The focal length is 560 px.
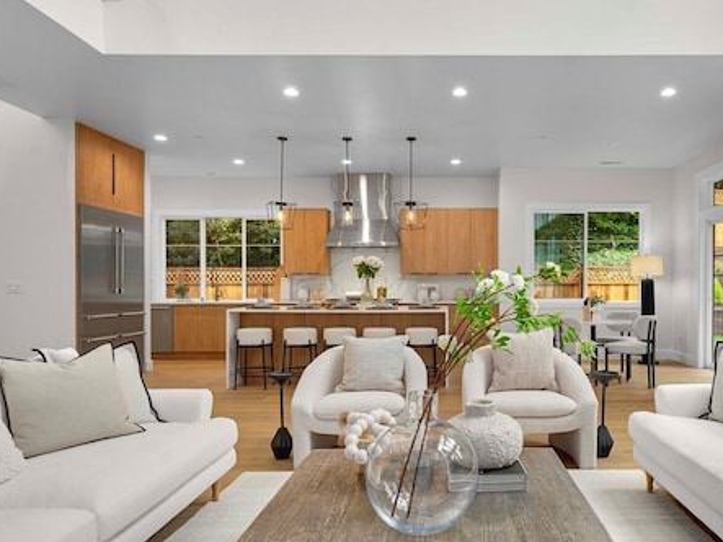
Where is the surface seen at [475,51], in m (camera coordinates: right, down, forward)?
(0.90, -1.71, 4.38)

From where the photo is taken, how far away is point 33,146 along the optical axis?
6.47m

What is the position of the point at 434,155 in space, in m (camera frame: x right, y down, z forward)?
(1.02, -1.57, 7.71)

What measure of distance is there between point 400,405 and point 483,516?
180 centimetres

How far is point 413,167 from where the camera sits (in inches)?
334

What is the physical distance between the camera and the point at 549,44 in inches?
170

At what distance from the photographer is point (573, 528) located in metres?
1.57

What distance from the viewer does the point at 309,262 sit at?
357 inches

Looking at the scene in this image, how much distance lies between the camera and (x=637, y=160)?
7.70 metres

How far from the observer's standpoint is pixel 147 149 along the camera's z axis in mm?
7810

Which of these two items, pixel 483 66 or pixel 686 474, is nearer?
pixel 686 474

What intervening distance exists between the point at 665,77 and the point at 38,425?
5040 millimetres

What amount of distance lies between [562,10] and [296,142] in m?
3.78

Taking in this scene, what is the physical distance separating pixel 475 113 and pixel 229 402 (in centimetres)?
383

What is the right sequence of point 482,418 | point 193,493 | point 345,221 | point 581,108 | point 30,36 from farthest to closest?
point 345,221 → point 581,108 → point 30,36 → point 193,493 → point 482,418

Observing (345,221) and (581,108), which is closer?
(581,108)

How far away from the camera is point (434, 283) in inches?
360

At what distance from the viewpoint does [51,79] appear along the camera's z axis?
17.3 feet

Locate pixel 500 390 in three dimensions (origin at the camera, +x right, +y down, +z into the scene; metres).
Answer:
(0.92, 0.79, 3.62)

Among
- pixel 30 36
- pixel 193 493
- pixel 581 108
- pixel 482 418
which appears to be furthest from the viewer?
pixel 581 108

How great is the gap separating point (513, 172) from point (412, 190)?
165 centimetres

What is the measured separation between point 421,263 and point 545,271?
7148mm
